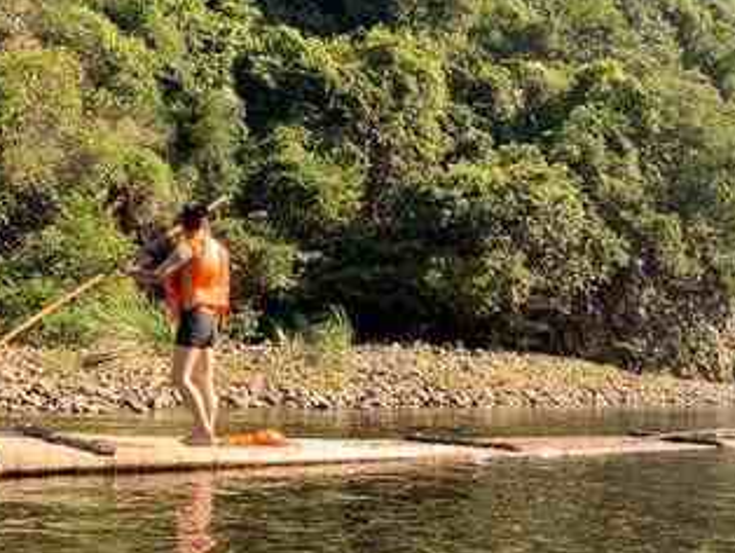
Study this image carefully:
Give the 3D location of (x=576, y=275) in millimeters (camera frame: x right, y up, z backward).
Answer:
(8311, 59, -46896)

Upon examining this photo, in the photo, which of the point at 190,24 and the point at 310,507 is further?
the point at 190,24

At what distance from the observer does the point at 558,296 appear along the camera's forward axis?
4714cm

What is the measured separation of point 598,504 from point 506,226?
34317 millimetres

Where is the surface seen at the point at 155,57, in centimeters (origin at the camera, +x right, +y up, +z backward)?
(-810, 842, -4798)

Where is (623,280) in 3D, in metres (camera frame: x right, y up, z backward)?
(11.08, -0.13, -50.91)

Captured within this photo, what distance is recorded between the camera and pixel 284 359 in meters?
35.3

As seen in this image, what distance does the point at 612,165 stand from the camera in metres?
51.3

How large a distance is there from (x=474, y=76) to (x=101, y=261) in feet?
92.1

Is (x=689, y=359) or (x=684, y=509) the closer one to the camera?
(x=684, y=509)

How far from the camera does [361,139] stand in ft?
164

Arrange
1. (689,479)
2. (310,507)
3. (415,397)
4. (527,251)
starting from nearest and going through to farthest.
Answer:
(310,507) → (689,479) → (415,397) → (527,251)

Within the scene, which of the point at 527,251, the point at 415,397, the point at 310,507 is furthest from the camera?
the point at 527,251

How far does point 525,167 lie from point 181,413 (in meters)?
24.5

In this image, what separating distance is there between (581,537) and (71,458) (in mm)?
5374

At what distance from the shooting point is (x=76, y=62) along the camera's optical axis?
41180mm

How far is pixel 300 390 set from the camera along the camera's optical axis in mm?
31804

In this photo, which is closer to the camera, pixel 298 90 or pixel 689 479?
pixel 689 479

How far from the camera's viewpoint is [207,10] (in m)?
56.9

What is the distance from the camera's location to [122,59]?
4431cm

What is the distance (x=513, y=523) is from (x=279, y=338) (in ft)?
97.6

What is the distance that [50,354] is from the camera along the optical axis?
1209 inches

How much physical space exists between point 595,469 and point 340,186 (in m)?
33.4
